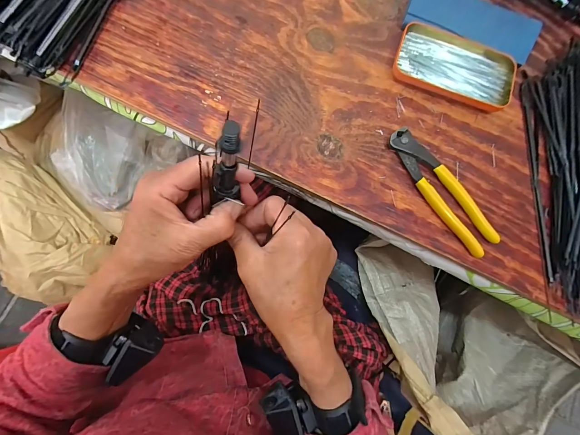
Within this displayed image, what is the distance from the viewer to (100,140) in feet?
2.000

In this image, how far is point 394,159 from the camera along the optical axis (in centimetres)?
34.6

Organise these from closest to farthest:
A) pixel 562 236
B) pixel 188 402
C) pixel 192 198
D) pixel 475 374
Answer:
pixel 192 198 < pixel 188 402 < pixel 562 236 < pixel 475 374

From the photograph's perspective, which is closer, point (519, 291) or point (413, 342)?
point (519, 291)

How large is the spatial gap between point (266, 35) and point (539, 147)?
1.179 feet

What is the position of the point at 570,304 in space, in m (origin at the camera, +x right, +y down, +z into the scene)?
(0.316, 0.097, 0.333)

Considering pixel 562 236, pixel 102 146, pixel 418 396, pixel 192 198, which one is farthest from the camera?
pixel 102 146

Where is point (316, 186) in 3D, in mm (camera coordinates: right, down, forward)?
(30, -35, 335)

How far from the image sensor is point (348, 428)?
10.50 inches

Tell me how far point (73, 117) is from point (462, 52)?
2.293ft

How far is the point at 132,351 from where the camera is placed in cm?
28.2

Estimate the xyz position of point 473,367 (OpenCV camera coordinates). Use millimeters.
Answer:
(317, 259, 512)

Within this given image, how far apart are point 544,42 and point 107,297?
59.1 centimetres

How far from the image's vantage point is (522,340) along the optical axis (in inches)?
20.60

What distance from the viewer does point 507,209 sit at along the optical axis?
1.134ft

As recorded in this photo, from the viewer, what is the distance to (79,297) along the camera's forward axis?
10.22 inches

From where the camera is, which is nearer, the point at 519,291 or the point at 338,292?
the point at 519,291

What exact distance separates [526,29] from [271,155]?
342 mm

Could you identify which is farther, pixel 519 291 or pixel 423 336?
pixel 423 336

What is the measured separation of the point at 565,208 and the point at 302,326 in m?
0.337

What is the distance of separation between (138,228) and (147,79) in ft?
0.650

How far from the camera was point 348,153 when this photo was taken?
0.343 metres

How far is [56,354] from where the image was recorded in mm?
257
